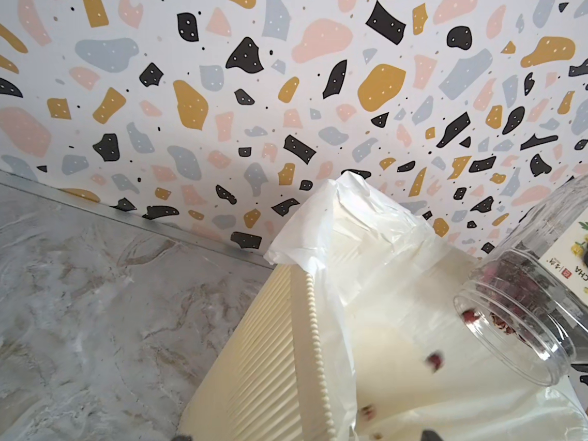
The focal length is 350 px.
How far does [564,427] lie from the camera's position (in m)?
0.244

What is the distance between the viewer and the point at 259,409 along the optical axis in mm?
189

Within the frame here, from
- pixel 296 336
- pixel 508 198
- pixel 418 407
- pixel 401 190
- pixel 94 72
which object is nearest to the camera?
pixel 296 336

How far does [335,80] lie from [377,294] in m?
0.268

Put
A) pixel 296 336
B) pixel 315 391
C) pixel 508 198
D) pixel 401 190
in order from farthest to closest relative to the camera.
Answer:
pixel 508 198 > pixel 401 190 > pixel 296 336 > pixel 315 391

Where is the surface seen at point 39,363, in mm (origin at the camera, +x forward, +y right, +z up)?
(354, -257, -137)

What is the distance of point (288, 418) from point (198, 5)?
373 mm

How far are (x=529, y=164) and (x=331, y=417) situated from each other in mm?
649

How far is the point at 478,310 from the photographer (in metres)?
0.221

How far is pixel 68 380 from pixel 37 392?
0.026m

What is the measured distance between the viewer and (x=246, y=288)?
564 millimetres

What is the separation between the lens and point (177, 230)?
1.867ft

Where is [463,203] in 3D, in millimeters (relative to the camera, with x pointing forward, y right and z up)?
(652, 322, 27)

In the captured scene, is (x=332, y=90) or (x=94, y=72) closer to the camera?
(x=94, y=72)

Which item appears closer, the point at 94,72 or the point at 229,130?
the point at 94,72

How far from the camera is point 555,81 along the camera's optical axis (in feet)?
1.684

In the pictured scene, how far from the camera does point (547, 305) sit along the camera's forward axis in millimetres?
193

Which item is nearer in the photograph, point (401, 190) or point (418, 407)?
point (418, 407)

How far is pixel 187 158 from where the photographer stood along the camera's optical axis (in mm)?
491

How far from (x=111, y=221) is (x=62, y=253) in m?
0.082

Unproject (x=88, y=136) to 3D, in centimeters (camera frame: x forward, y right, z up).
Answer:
(44.6, -24.8, 9.4)

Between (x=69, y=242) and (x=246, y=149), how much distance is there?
0.831 feet

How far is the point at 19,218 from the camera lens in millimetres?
445
